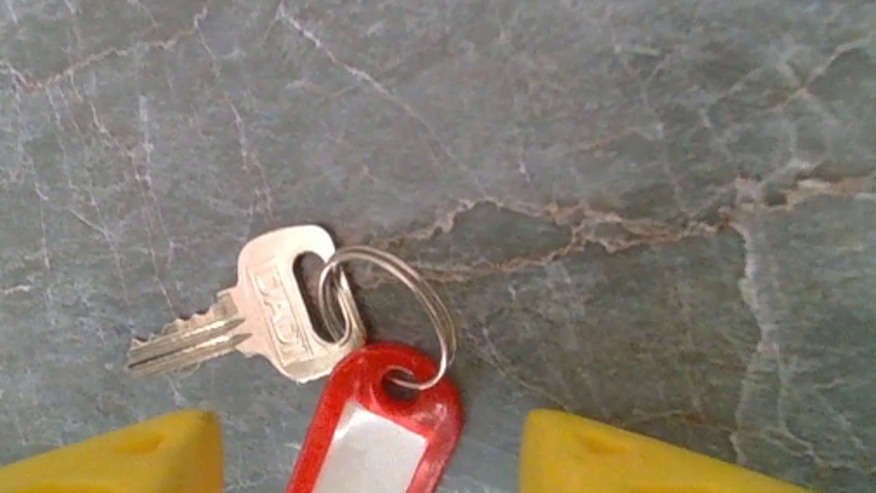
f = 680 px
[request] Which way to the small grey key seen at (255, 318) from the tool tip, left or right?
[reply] Left
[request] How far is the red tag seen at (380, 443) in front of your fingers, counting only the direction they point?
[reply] 0.9 centimeters
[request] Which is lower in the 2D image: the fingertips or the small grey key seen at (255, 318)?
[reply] The fingertips
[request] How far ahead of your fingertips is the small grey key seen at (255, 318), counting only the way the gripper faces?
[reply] 2.5 centimeters
